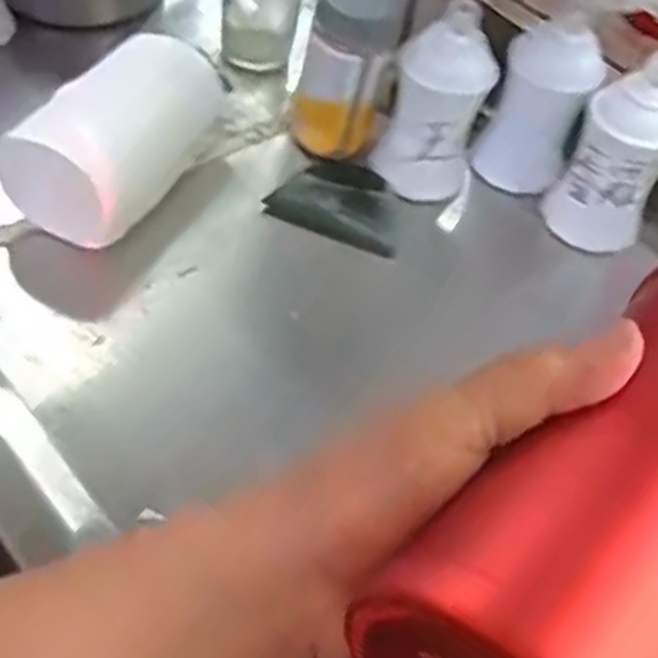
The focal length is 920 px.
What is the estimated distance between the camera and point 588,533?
237mm

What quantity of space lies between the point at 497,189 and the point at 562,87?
7.9cm

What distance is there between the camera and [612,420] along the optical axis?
25.9 centimetres

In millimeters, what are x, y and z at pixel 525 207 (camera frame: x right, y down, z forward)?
(128, -80, 611)

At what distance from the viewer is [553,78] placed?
1.835ft

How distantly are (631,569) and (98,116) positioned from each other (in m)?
0.376

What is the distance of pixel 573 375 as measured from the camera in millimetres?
251

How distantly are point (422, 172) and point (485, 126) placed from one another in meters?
0.059

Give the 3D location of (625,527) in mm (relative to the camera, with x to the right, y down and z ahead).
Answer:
(75, 50, 239)

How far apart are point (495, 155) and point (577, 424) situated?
14.66 inches

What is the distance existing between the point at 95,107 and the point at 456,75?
205mm

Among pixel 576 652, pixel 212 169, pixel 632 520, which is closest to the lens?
pixel 576 652

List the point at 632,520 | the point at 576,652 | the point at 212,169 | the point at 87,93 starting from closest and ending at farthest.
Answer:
the point at 576,652 → the point at 632,520 → the point at 87,93 → the point at 212,169

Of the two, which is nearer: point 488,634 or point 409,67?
point 488,634

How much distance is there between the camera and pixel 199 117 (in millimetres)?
541

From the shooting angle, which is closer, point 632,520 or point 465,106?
point 632,520

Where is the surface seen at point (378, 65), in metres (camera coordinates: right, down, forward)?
(0.029, -0.156, 0.545)

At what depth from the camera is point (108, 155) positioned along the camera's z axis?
0.492 metres

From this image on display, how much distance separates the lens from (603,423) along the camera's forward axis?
0.258 meters

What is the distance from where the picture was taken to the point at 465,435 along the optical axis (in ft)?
0.826

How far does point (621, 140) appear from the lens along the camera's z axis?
1.739 feet

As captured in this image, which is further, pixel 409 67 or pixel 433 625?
pixel 409 67

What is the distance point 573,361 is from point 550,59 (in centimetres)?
35.4
